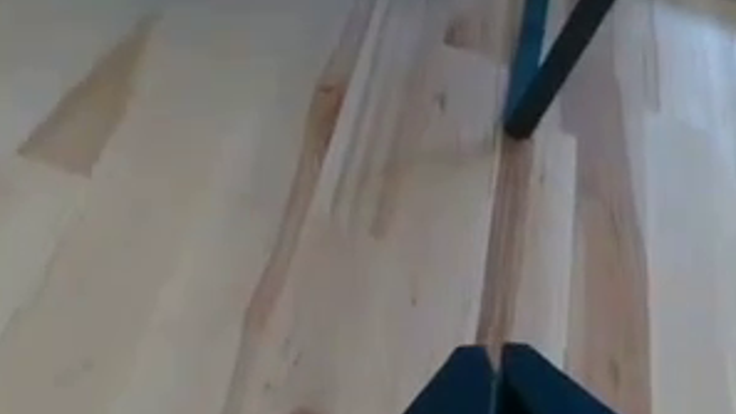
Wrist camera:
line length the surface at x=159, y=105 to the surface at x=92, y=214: 7.0 cm.
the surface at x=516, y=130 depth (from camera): 43.7 cm.
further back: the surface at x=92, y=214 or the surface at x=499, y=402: The surface at x=92, y=214.
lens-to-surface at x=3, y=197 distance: 33.9 cm.
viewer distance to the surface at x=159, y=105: 39.0 cm.
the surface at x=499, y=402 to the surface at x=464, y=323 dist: 27.7 cm.
